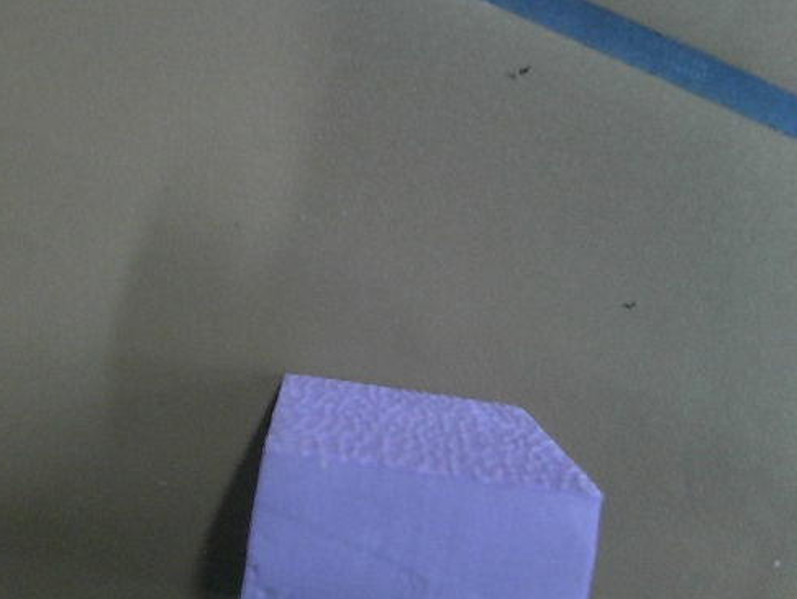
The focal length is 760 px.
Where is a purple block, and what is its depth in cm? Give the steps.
Position in the image: (425, 524)
Endpoints: (255, 513), (593, 560)
Size in the image = sqrt((593 - 255)^2 + (560 - 513)^2) = 341 px
Real size ≈ 6.0 cm
Depth = focal length * real size / size in the image = 760 * 6.0 / 341 = 13.4 cm
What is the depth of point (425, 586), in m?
0.132
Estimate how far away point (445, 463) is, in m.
0.138
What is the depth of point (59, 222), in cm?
18.8
